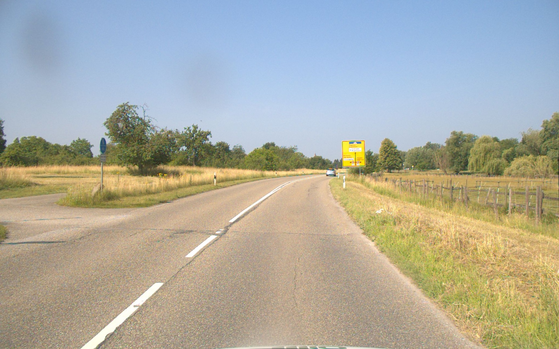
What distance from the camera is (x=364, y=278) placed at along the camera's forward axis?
7022 millimetres

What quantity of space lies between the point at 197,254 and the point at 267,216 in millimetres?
7566

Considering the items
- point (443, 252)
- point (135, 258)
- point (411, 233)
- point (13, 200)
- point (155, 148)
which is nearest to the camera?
point (135, 258)

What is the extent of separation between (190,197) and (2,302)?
60.9ft

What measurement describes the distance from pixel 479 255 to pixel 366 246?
7.93ft

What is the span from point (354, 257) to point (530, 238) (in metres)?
6.36

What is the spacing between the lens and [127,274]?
6.81 metres

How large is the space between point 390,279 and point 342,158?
57.5 m

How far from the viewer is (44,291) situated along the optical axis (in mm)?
5811

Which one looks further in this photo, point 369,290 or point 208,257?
point 208,257

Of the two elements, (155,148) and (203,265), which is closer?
(203,265)

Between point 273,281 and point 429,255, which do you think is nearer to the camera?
point 273,281

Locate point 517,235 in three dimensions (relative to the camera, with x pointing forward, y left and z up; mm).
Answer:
(12714, -6314, -1654)

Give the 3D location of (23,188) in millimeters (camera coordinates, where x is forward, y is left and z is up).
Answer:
(24882, 13807, -841)

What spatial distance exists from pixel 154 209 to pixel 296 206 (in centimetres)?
614

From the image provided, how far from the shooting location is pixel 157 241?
9.92 m

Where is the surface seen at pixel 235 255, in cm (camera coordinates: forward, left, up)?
(847, 87, -144)

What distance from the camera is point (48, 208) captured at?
1683 centimetres

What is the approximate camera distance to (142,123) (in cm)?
4961

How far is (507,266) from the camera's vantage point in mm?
7142

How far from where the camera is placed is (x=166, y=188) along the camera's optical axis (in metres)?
27.6

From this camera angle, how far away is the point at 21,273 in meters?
6.81

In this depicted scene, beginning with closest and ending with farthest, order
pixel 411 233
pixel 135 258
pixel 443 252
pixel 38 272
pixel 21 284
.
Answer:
pixel 21 284 < pixel 38 272 < pixel 135 258 < pixel 443 252 < pixel 411 233
